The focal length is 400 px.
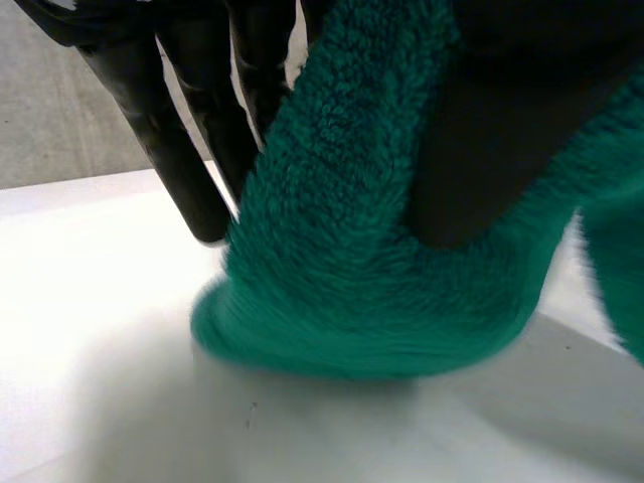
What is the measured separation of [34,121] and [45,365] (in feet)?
1.490

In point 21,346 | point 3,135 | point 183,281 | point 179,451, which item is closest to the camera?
point 179,451

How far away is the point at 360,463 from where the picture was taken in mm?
182

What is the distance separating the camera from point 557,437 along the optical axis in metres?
0.194

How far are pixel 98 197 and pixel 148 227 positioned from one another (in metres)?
0.145

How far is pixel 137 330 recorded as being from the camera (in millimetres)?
259

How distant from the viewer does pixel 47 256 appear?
0.346 meters

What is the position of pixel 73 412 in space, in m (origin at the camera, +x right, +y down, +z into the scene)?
(-0.129, 0.087, 0.203)

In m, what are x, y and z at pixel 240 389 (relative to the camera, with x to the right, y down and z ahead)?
(-0.045, 0.081, 0.218)

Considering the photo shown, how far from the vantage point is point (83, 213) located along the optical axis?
43.9 cm

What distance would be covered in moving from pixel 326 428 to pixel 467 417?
74 millimetres

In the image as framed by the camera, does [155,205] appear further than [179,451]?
Yes

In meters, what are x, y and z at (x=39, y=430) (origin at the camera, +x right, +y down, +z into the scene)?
(-0.140, 0.092, 0.193)

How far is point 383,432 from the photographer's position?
0.645ft

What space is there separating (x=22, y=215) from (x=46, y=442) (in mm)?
347

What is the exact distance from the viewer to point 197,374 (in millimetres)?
227

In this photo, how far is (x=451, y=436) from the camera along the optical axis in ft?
0.640

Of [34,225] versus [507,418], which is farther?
[34,225]

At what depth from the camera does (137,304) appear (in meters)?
0.284

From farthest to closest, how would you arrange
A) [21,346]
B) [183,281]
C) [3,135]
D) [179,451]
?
[3,135], [183,281], [21,346], [179,451]

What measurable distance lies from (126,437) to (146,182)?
42.9 centimetres

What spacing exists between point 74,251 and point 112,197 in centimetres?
15.7

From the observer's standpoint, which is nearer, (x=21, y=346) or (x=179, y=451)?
(x=179, y=451)
